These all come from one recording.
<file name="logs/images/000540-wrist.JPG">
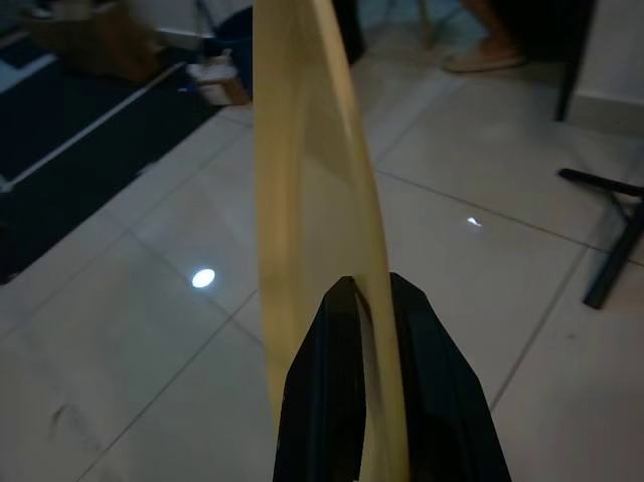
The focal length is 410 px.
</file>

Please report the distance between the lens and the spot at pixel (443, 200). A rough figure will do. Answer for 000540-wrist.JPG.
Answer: 1004 mm
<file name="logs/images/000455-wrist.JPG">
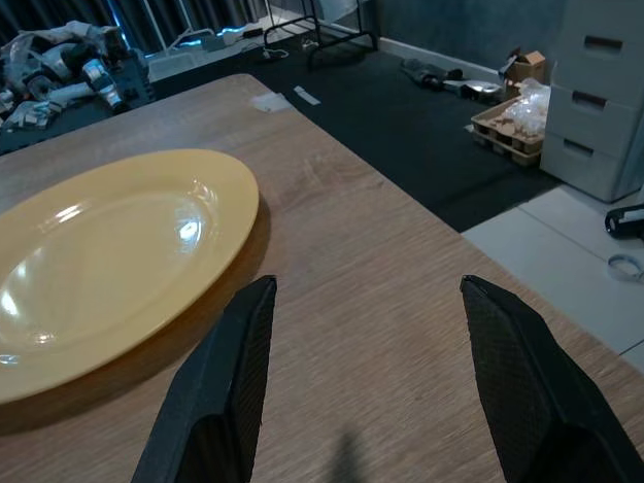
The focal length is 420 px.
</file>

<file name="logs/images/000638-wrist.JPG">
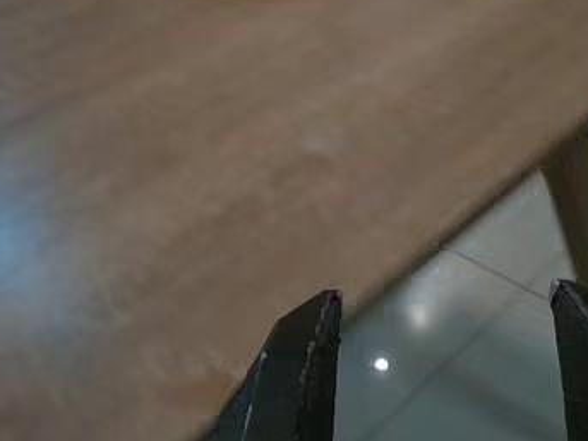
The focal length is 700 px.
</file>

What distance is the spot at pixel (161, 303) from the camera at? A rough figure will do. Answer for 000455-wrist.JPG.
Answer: 185 mm
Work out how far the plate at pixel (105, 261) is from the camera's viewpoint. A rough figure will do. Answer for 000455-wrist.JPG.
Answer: 237 mm
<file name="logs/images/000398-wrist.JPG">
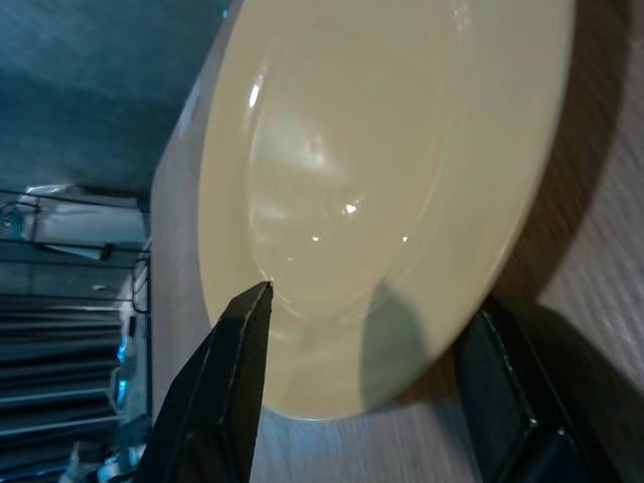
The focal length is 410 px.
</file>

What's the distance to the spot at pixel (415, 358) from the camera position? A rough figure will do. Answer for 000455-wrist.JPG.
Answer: 149 mm
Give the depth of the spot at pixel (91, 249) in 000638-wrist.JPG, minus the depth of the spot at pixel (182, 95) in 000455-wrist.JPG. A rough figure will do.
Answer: -227 mm
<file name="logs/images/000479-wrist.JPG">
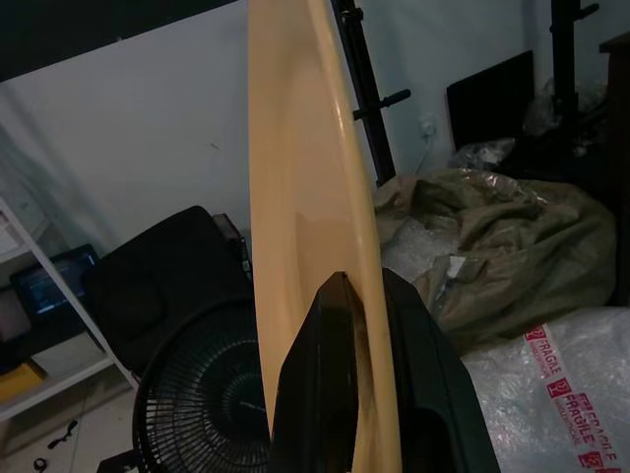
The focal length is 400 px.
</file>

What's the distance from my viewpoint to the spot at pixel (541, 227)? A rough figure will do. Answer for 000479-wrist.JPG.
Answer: 771 mm
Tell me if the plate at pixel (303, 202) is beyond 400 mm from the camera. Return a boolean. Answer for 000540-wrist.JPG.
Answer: False
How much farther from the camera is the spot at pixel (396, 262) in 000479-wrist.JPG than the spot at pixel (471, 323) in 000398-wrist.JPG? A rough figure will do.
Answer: 785 mm
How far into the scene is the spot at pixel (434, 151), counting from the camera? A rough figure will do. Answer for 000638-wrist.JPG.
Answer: 248 mm
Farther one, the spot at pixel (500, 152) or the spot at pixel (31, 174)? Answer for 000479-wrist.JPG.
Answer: The spot at pixel (500, 152)
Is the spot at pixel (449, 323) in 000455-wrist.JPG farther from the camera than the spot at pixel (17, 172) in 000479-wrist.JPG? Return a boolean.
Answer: False
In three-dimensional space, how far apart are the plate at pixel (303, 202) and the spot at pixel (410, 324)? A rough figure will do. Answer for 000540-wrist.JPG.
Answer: 100 mm
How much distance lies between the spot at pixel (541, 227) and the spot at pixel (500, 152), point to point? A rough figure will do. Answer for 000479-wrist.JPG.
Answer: 860 mm
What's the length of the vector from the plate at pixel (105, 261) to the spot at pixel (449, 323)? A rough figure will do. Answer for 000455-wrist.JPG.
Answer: 187 mm
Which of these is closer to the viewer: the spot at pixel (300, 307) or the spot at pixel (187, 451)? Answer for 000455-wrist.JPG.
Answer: The spot at pixel (187, 451)
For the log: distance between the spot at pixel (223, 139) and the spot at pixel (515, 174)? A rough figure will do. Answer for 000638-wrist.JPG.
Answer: 118 mm
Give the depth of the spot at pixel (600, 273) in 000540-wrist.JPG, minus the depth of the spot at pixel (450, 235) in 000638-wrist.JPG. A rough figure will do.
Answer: 580 mm
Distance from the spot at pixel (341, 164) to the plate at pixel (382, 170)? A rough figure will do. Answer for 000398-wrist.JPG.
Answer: 25 mm
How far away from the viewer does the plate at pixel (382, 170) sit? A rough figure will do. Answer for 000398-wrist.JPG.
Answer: 130 mm
